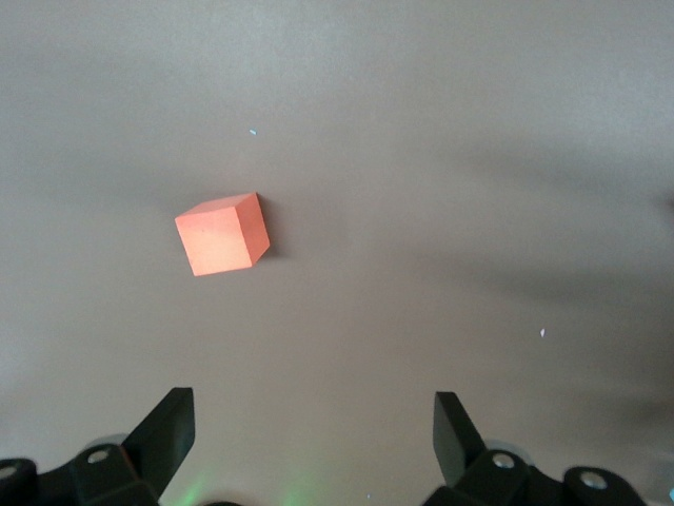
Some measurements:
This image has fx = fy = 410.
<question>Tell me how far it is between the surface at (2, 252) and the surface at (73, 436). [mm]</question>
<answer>about 294 millimeters</answer>
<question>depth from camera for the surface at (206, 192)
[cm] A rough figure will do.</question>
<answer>about 43 centimeters</answer>
